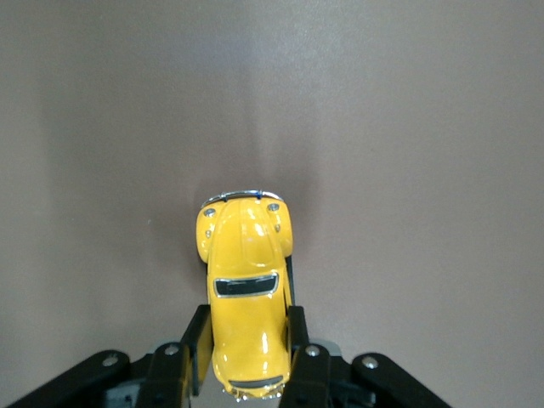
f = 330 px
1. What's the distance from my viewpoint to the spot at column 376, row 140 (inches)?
6.9 in
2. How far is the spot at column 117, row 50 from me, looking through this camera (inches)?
6.3 in
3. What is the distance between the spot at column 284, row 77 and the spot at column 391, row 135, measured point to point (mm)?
64 mm
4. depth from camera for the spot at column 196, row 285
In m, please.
0.176 m
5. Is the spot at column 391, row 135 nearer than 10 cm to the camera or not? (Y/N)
N
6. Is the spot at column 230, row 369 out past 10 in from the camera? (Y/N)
N
